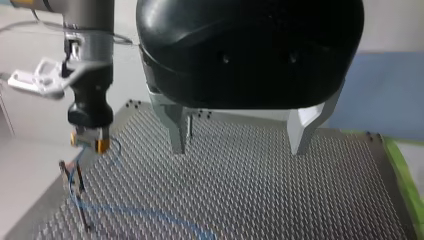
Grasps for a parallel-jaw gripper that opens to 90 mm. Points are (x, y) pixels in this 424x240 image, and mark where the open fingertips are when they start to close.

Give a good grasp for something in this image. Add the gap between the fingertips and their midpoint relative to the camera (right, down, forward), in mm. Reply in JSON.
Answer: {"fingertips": [[58, 182], [85, 170]], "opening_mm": 45, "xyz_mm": [-239, 84, 514]}

